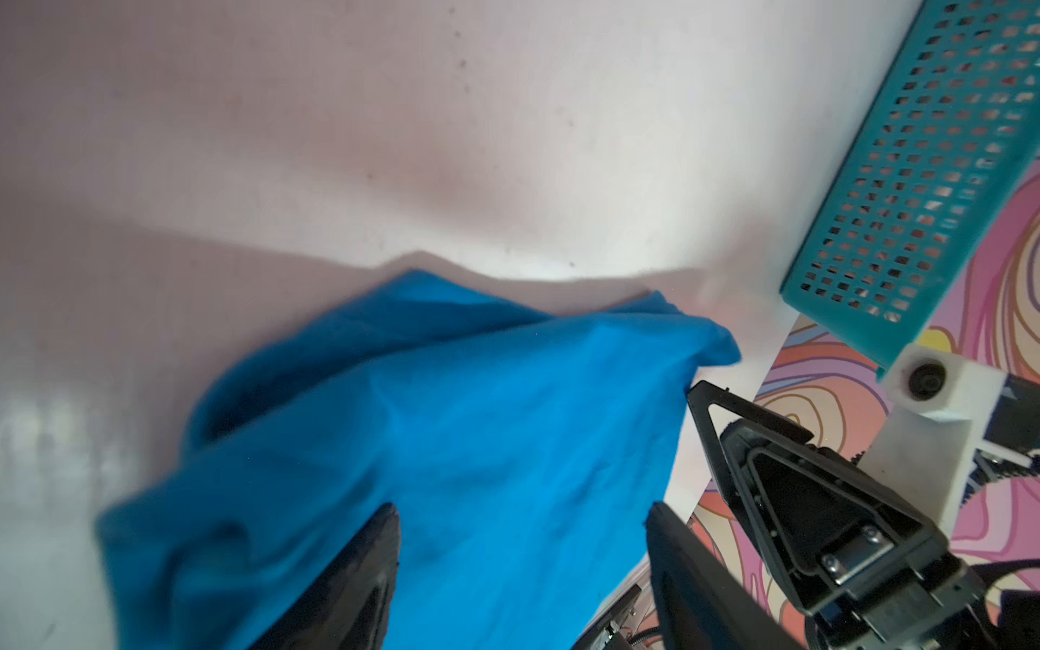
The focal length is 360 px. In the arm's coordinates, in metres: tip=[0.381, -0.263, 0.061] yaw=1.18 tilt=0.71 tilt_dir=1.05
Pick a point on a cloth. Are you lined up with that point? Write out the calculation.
Cloth: at (558, 477)
Going straight down, the gripper lands at: (452, 448)
Error right in the picture ≈ 0.040 m
Error up in the picture ≈ -0.039 m
Picture right, in the arm's axes = (cos(yaw), sin(yaw)) = (cos(1.18), sin(1.18)) = (0.381, 0.925)
Picture up, in the arm's axes = (-sin(yaw), cos(yaw)) = (-0.925, 0.381)
Move = error right * picture right + error up * picture up = 0.040 * (0.381, 0.925) + (-0.039) * (-0.925, 0.381) = (0.051, 0.022) m
Goal = tip + move = (0.381, -0.263) + (0.051, 0.022) = (0.432, -0.241) m
Distance to move = sqrt(0.051^2 + 0.022^2) = 0.056 m
Lined up (within 0.02 m)? 0.056 >= 0.02, so no
